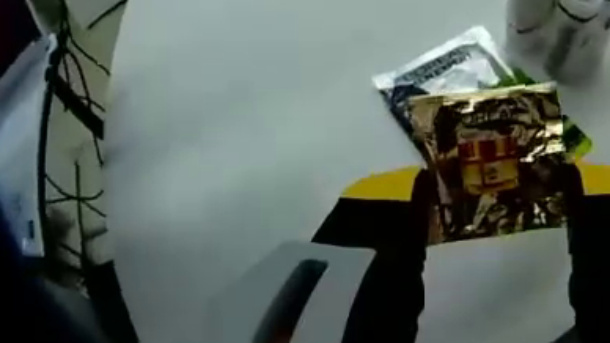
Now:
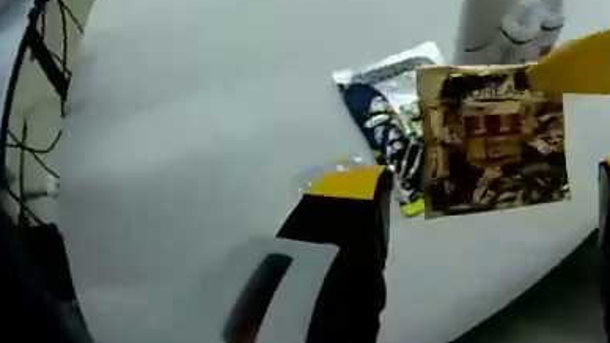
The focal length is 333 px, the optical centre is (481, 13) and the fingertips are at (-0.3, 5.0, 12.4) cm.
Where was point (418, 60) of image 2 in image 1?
[467, 49]
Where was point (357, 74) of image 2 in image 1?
[400, 75]
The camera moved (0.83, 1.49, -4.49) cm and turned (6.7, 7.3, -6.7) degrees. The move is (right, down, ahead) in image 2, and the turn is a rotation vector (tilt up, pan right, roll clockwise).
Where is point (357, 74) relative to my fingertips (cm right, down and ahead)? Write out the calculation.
Match in image 1: (400, 75)
Lens distortion: too large to triangulate
Depth by eye ≈ 31.6 cm
Right of the camera ≈ -12.5 cm
Down from the camera ≈ 6.1 cm
From the fingertips = (right, down, depth) - fingertips = (-12.5, 6.1, 31.6) - (-0.3, 5.0, 12.4) = (-12.2, 1.1, 19.2) cm
Would the fingertips close on that exact spot? no
